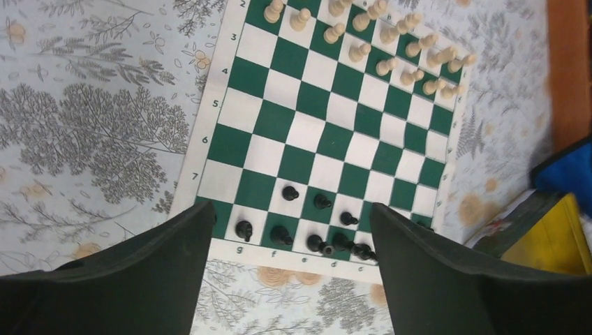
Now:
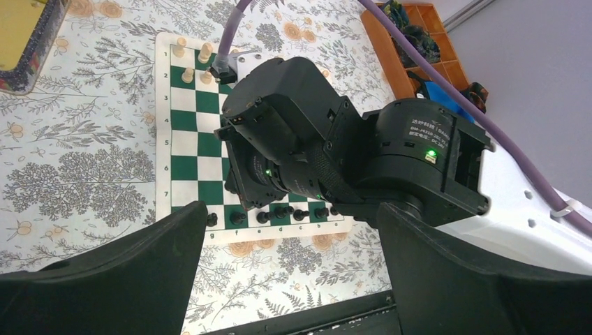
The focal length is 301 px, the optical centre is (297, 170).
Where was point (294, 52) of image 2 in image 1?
[433, 16]
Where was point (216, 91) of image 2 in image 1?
[307, 45]
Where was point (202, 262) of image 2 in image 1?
[215, 281]
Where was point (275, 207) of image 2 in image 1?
[336, 233]
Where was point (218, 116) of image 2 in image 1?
[298, 82]
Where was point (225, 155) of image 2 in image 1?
[291, 143]
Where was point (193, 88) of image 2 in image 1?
[276, 33]
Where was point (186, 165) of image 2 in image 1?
[234, 143]
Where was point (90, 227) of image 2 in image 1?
[81, 195]
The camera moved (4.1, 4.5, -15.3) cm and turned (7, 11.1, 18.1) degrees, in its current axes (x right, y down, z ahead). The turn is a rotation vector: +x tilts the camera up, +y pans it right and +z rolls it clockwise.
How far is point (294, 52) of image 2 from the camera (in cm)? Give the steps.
Same point in image 1: (433, 16)
Lens distortion: small
Without the rotation = (433, 16) rotated by (-7, -11.1, -18.1) degrees = (321, 44)
Shift in x = 321 - 294 = 27 px
Pixels from centre = 321 - 297 = 24 px
Depth = (focal length * move right - pixels from centre * move ahead) / shift = (301 * 4.1 - 24 * (-15.3)) / 27 = (1234.1 - (-367.2)) / 27 = 1601.3 / 27 = 59.3 cm
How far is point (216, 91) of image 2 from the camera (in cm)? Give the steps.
Same point in image 1: (307, 45)
Lens distortion: small
Without the rotation = (307, 45) rotated by (-7, -11.1, -18.1) degrees = (217, 95)
Shift in y = 95 - 91 = 4 px, too small to triangulate
Depth ≈ 49.0 cm
